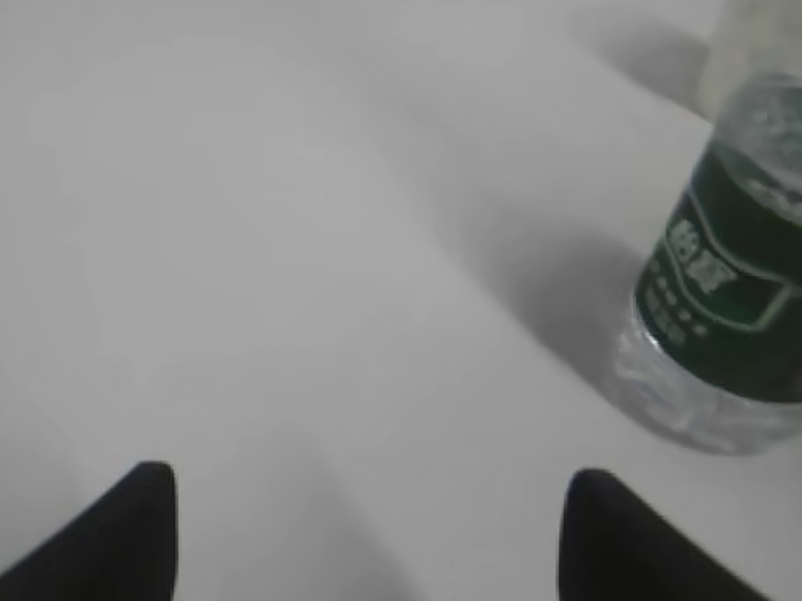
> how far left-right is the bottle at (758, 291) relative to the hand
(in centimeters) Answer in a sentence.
Relative to the jaws, the side-to-side position of the bottle at (758, 291) is 8.4 centimeters right.
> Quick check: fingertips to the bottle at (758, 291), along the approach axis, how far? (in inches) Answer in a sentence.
Along the gripper's pointing direction, the bottle at (758, 291) lies ahead of the fingertips by 2.4 inches.
